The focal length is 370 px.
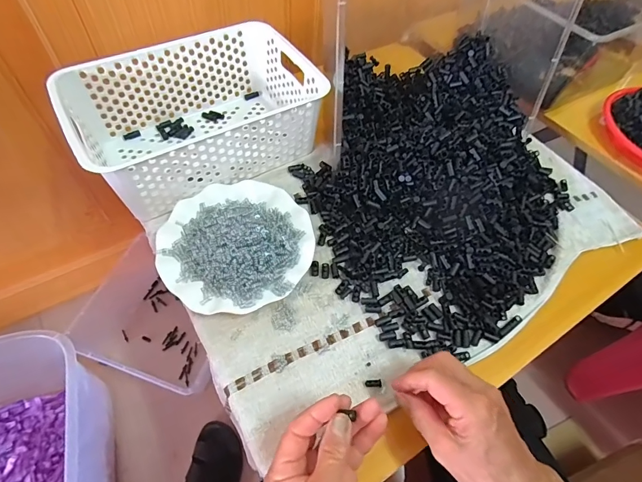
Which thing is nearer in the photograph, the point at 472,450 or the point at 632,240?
the point at 472,450

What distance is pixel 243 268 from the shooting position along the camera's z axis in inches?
16.64

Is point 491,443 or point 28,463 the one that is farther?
point 28,463

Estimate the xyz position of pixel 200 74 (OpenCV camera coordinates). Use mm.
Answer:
(-183, -253, 568)

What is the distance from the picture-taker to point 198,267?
0.433 meters

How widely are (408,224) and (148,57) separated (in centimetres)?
42.4

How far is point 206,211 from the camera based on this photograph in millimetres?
480

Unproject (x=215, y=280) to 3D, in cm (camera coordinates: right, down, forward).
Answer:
(-11.9, 4.5, 42.3)

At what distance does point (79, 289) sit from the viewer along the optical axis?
92.9 cm

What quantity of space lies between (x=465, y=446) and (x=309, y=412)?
127 mm

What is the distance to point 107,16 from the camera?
0.537 m

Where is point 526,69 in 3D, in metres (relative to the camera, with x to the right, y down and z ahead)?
(0.399, -0.332, 0.727)

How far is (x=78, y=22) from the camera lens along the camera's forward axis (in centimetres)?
52.6

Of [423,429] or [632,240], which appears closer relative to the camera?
[423,429]

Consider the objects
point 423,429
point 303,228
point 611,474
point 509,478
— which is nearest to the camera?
point 509,478

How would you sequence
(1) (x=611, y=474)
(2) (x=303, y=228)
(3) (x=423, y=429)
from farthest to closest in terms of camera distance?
(1) (x=611, y=474) → (2) (x=303, y=228) → (3) (x=423, y=429)

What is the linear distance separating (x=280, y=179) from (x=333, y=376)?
0.928 ft

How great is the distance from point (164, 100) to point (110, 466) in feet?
2.262

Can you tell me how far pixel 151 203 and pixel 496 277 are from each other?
428 mm

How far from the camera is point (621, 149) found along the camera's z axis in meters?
0.615

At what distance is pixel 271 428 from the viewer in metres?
0.365

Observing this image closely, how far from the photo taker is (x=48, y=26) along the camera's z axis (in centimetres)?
51.3

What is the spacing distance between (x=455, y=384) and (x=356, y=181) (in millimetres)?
278
